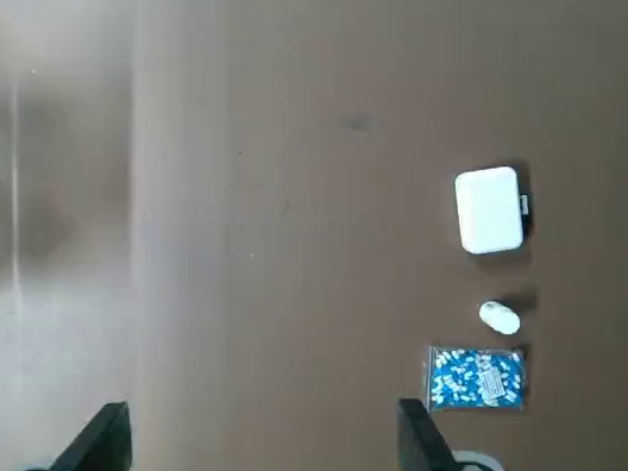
(1) Measure the spot at pixel (288,244) to the spot at pixel (31,38), straight line. Report lengths in centimetres.
Solution: 44.5
(2) what is distance of the spot at pixel (433,61) to the camera
Report lengths in centimetres.
Solution: 62.6
(3) Measure the straight-line distance from the spot at pixel (401,371) to the spot at pixel (433,61). Report lengths in centimetres.
Solution: 42.9
(4) How far is the spot at pixel (515,115) from where the picture was taken (centimetres)?
Solution: 63.5
(5) The spot at pixel (564,104) is how far from the camera (centimetres)?
Solution: 63.6
(6) For this image, is the spot at pixel (621,437) less than 40 cm away from the camera? Answer yes or no.
Solution: No.
(7) Distance of the spot at pixel (31,38) from the lens (centimetres)?
Solution: 60.4
